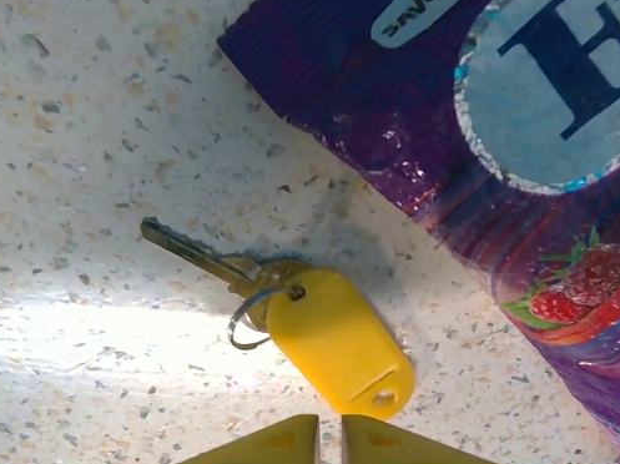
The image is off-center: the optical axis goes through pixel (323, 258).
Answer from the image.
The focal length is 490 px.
Determine where the purple snack packet lies with respect to the gripper's fingertips, reporting x, y, z in centimeters with camera axes x forward, y right, z up.
Answer:
[-1.2, 3.6, 5.4]
Position of the keys w.r.t. the fingertips, camera axes x forward, y right, z up, in centimeters.
Answer:
[1.6, -0.4, 2.0]
